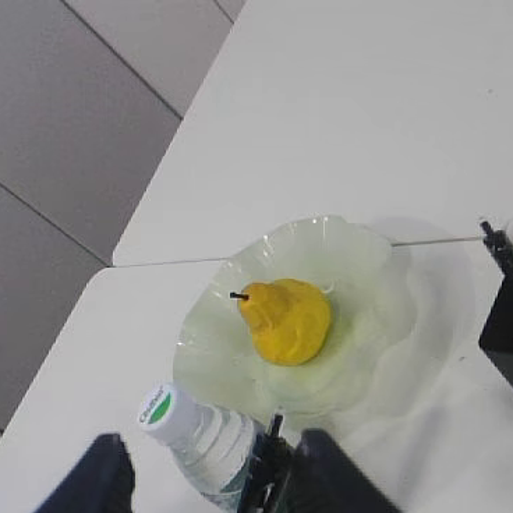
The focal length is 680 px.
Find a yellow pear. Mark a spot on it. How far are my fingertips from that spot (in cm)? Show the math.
Where the fingertips would meet: pixel (204, 451), depth ~ 12.1 cm
Yellow pear: pixel (286, 312), depth ~ 55.2 cm
Forward = object depth - fingertip depth = 55.2 - 12.1 = 43.1 cm
Right of the fingertips ~ 6.2 cm
Down from the fingertips ~ -2.1 cm
Distance = sqrt(forward**2 + right**2 + down**2) = sqrt(43.1**2 + 6.2**2 + (-2.1)**2) = 43.6 cm
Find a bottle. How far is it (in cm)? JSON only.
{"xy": [209, 438], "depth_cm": 39.8}
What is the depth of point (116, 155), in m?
1.558
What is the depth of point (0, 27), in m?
1.380
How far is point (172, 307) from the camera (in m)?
0.782
